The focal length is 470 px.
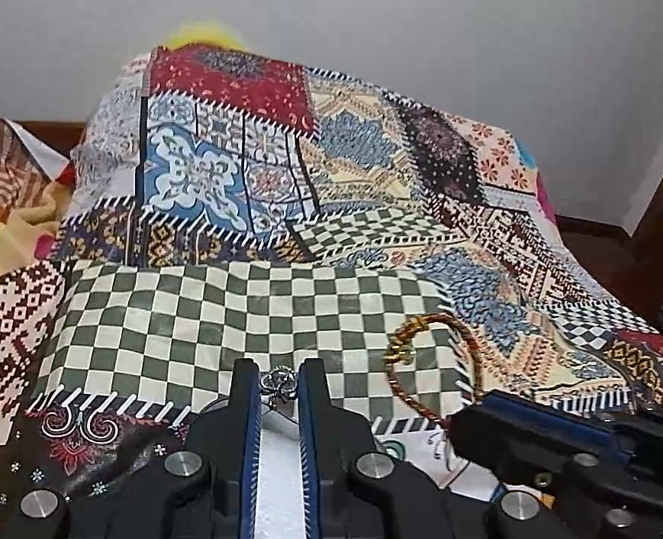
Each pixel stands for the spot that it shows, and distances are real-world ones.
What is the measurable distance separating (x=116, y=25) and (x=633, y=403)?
142.2 cm

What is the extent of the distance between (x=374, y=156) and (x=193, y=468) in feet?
2.041

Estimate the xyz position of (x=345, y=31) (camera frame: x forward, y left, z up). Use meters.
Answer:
(1.295, -0.055, 0.717)

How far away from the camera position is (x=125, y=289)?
266mm

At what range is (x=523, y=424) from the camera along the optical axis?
129 mm

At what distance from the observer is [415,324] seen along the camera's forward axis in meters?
0.300

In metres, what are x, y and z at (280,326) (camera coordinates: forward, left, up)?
(0.290, 0.031, -0.035)

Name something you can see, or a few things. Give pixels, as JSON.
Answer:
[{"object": "small ring", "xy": [280, 385]}]

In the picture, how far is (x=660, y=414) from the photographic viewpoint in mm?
139

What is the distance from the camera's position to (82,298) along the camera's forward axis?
25.9cm

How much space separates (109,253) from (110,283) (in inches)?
5.07

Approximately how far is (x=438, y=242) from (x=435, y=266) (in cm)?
9.0

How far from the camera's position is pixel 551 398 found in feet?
0.944

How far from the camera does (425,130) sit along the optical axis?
2.363 ft

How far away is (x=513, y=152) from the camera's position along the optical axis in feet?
2.640

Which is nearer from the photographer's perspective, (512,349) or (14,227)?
(512,349)

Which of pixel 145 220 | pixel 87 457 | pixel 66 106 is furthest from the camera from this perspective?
pixel 66 106

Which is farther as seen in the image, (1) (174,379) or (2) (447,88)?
(2) (447,88)
